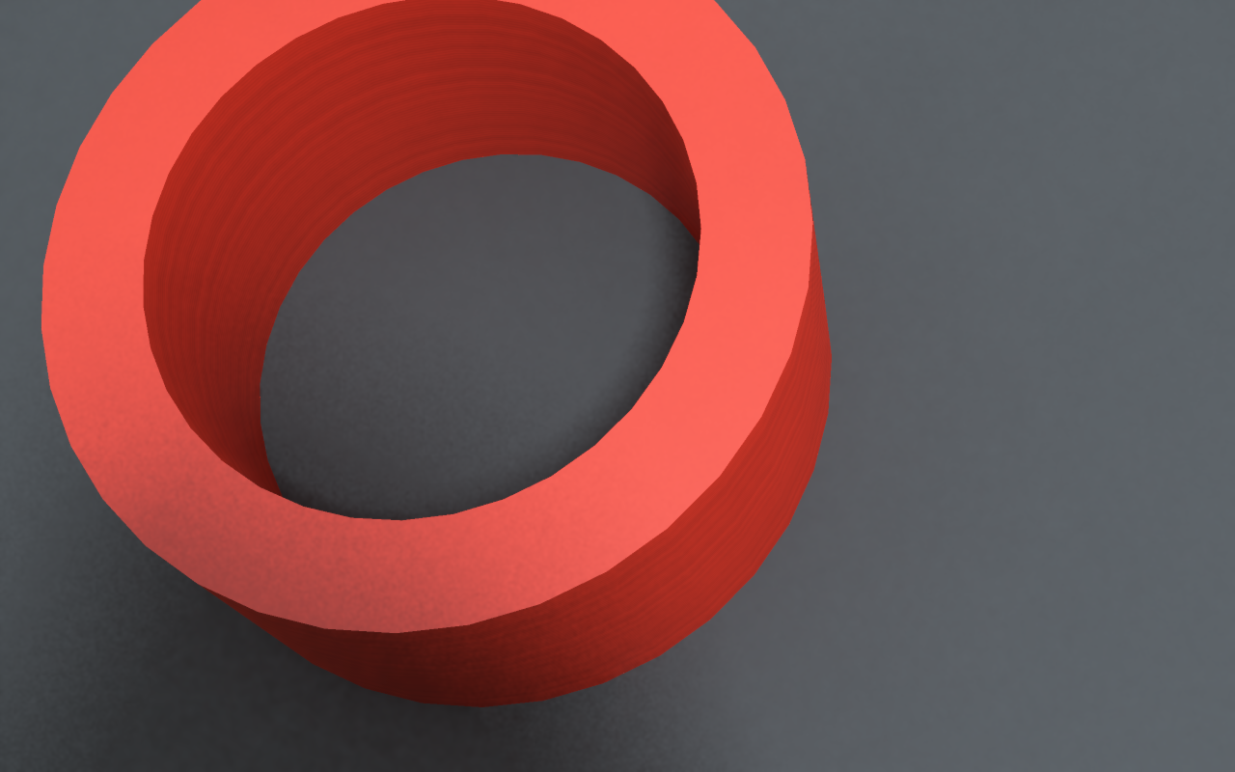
Checking the point at x=423, y=25 against the point at x=466, y=607, the one with less depth is the point at x=466, y=607.
The point at x=466, y=626 and the point at x=352, y=189 sit about 0.097 m from each other.
Between the point at x=466, y=626 and the point at x=63, y=681, the one closer to the camera is the point at x=466, y=626.
Straight-line distance, the point at x=321, y=653 to the point at x=101, y=88: 0.121 m.
Of the point at x=321, y=653 and the point at x=101, y=88, the camera is closer to the point at x=321, y=653.
Seen from the camera, the point at x=352, y=189 lies at a depth of 0.305 m.
